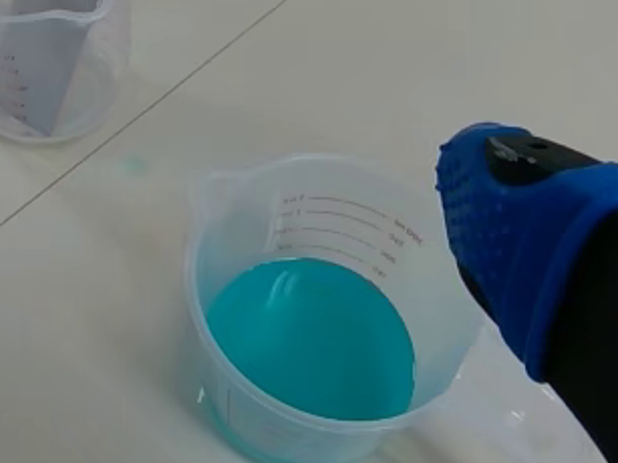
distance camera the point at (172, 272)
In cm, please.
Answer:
about 33.6 centimeters
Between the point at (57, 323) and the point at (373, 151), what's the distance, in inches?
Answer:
about 6.6 inches
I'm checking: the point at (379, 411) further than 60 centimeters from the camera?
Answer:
no
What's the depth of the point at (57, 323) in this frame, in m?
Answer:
about 0.315 meters
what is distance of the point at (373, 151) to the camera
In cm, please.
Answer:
about 38.5 centimeters
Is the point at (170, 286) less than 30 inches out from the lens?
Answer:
yes
